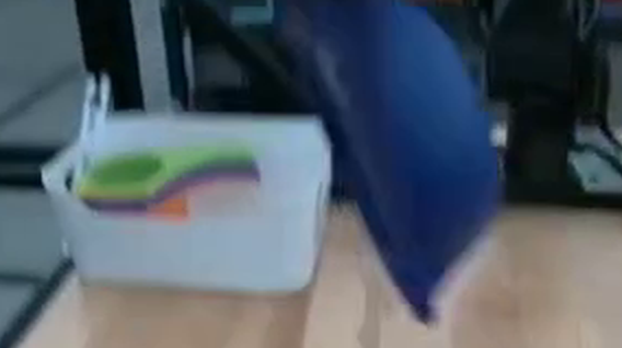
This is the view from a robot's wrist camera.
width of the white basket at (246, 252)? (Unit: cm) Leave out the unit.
20.1
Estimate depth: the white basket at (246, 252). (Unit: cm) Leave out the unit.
48.1
